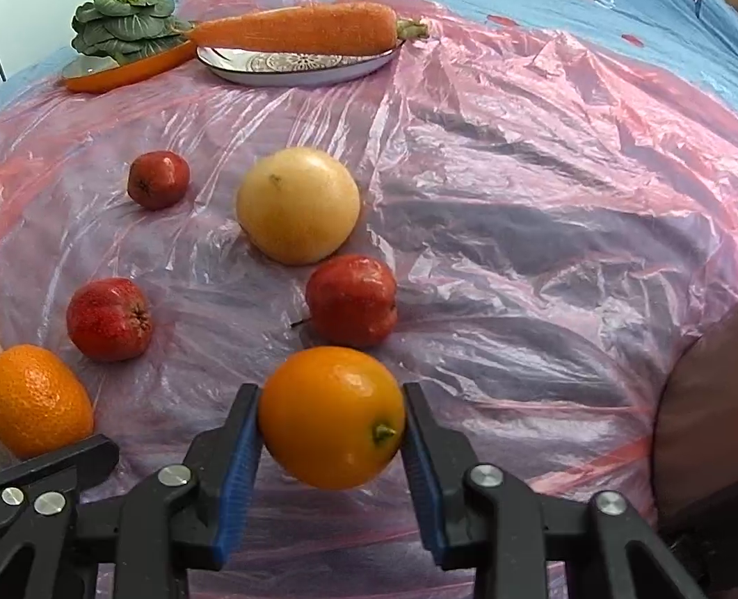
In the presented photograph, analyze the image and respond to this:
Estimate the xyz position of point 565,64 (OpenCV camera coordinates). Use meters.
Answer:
(0.187, -0.212, 0.321)

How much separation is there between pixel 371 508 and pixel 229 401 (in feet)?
0.202

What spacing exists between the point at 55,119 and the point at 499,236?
357 millimetres

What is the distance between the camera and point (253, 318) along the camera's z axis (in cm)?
16.3

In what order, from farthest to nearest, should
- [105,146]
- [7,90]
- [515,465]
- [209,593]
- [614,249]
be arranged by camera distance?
[7,90], [105,146], [614,249], [515,465], [209,593]

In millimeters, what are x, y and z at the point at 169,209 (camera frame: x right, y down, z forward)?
(-102, -46, 199)

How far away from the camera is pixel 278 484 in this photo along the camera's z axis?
0.414 feet

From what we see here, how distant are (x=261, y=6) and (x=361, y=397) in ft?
1.655

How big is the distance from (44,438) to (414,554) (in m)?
0.123

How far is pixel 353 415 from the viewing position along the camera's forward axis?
95mm

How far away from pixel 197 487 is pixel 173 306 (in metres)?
0.107

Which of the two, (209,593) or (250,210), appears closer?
(209,593)

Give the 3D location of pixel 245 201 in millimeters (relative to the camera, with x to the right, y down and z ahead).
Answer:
(-52, -41, 171)

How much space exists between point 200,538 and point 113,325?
10.4cm

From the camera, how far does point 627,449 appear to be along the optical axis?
0.433 feet

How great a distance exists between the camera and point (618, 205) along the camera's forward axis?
7.24 inches

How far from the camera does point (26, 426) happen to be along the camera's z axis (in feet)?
0.334

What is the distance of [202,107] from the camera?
0.265 meters

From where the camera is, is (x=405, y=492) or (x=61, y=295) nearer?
(x=405, y=492)

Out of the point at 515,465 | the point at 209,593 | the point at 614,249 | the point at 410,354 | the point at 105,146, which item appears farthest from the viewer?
the point at 105,146

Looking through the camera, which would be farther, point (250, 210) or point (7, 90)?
point (7, 90)

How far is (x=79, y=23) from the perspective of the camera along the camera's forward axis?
0.306m

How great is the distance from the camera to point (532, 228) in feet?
0.592
